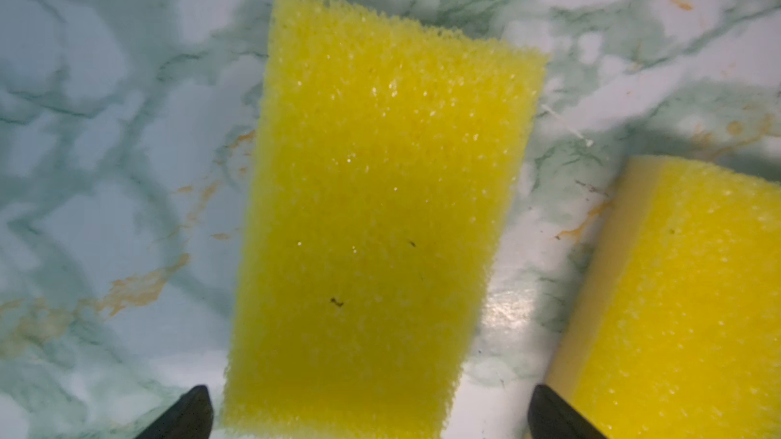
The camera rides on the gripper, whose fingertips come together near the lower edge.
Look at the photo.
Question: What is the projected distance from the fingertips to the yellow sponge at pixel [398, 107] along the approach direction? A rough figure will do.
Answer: 1 inch.

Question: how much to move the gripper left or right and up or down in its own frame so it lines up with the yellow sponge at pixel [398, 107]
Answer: Shift 0.9 cm to the right and 7.3 cm up.

